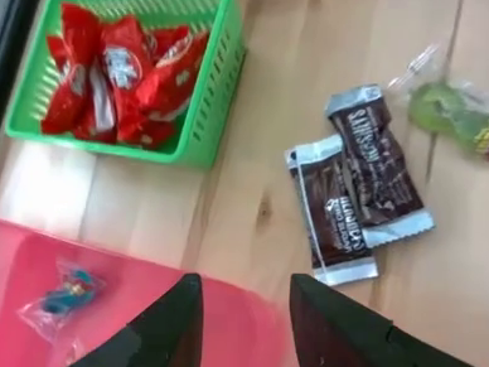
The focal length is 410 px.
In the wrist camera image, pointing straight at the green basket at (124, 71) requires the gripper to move up.
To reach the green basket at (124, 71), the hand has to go left.
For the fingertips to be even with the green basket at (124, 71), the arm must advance 183 millimeters.
